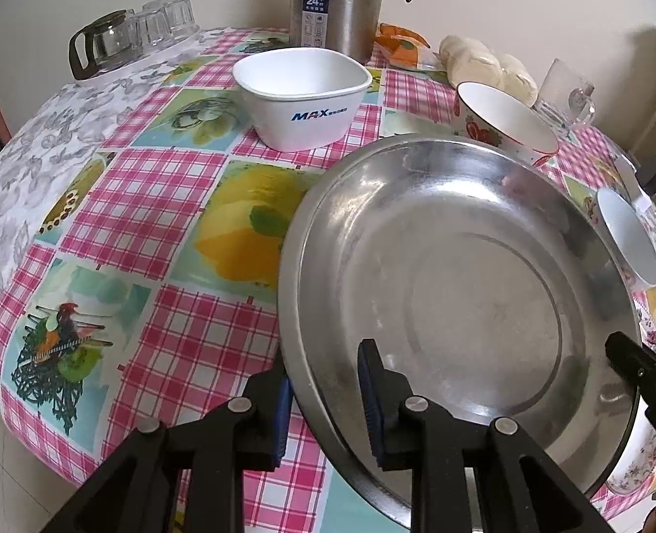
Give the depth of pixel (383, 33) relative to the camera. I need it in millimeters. 360
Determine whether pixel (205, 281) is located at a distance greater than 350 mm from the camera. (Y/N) N
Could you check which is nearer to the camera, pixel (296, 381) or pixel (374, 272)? pixel (296, 381)
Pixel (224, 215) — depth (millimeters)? 199
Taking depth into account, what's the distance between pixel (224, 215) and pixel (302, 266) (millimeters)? 108
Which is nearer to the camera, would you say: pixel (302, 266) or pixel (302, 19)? pixel (302, 266)
